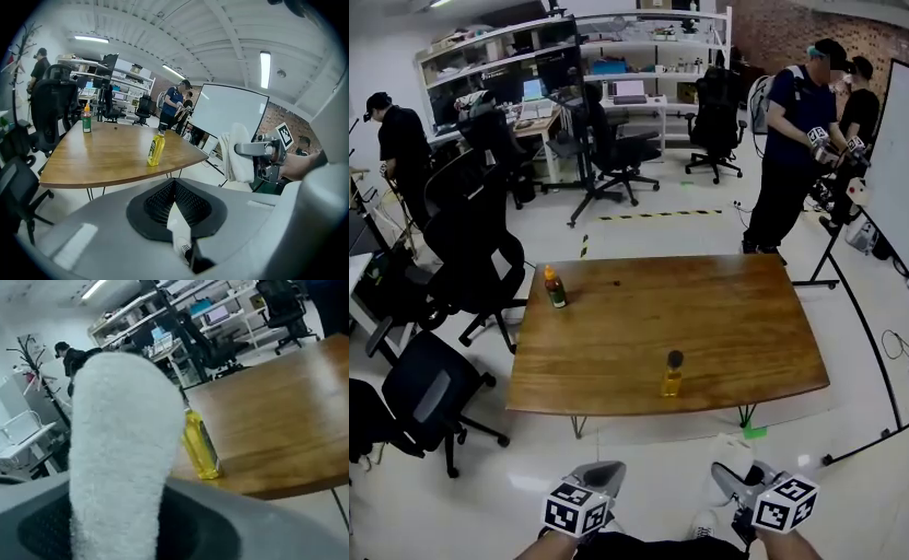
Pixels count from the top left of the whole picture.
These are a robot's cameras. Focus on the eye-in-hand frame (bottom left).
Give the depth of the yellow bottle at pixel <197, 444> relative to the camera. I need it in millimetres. Estimated at 375 millimetres.
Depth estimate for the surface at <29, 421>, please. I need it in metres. 1.518 metres, roughly.
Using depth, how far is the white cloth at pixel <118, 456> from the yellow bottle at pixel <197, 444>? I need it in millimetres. I'd say 304 millimetres.
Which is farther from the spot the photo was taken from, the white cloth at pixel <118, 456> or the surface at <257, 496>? The surface at <257, 496> lies farther out.
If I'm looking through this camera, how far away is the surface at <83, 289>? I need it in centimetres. About 311.3 centimetres.
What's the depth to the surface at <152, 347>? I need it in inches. Looks like 127.1 inches.
